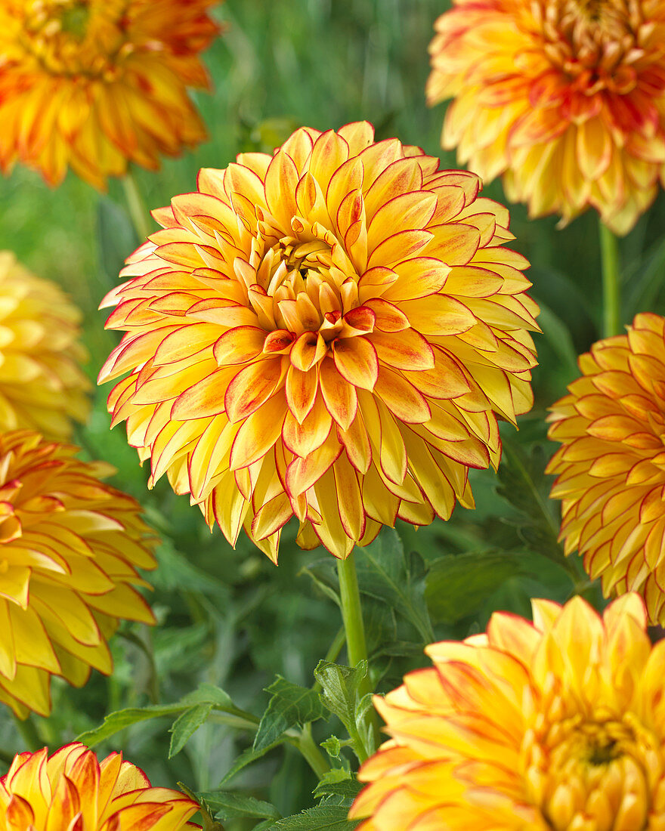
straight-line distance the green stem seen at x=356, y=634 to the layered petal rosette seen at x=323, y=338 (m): 0.092
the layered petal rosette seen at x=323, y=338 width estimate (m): 0.117
